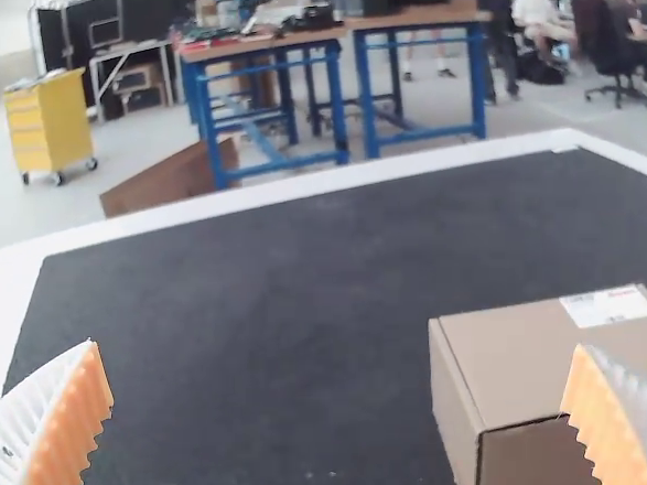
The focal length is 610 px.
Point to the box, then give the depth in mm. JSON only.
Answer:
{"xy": [535, 369], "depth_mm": 342}

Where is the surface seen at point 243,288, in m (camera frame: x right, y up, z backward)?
(-0.094, -0.053, -0.706)

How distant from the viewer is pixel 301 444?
17.45 inches

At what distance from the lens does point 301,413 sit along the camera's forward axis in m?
0.478

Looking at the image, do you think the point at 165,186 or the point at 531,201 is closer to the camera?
the point at 531,201

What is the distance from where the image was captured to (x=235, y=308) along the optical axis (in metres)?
0.663

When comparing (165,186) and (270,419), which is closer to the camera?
(270,419)

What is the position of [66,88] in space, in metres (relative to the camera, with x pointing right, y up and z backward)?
(-2.072, 1.247, -4.328)

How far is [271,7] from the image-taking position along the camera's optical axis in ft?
11.172

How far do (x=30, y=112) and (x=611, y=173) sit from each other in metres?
4.427

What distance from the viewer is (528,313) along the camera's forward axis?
40.4cm

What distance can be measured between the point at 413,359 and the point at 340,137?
9.091ft

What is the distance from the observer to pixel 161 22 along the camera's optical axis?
718.7 cm

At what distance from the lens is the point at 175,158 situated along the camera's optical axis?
3106mm

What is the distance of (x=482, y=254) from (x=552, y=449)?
0.417m

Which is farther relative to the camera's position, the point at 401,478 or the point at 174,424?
the point at 174,424

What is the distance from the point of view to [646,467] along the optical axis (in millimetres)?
84

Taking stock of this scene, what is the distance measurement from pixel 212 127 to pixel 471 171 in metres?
2.232
